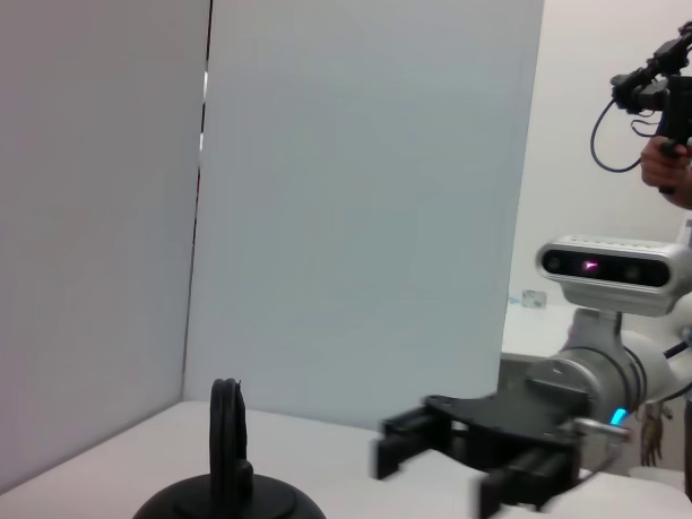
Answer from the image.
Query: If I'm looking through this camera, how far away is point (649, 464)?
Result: 219.8 centimeters
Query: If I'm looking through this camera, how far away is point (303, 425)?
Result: 82.1 centimeters
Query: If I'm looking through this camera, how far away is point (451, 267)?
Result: 80.1 centimeters
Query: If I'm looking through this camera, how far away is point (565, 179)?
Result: 243.0 centimeters
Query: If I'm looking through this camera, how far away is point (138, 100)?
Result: 71.4 centimeters
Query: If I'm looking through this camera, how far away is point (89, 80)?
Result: 63.4 centimeters
